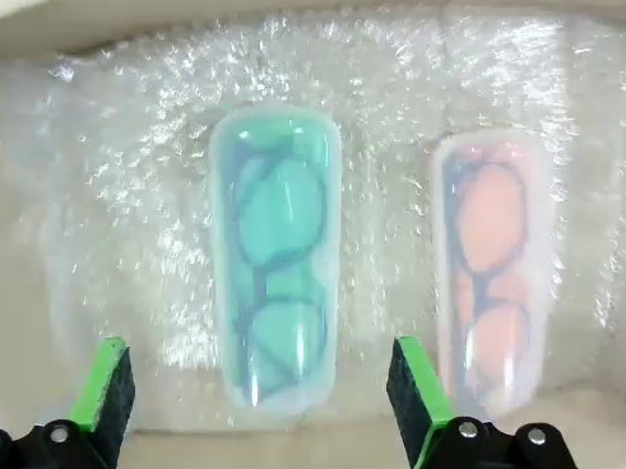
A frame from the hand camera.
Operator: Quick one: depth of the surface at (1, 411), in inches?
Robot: 6.6 inches
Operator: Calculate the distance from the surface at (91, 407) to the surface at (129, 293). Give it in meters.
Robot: 0.161 meters
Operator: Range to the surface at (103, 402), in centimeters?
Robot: 10.2 centimeters
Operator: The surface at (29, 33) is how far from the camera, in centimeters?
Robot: 15.1 centimeters
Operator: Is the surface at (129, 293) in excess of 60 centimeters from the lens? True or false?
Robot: false
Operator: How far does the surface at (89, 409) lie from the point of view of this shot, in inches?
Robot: 3.9 inches
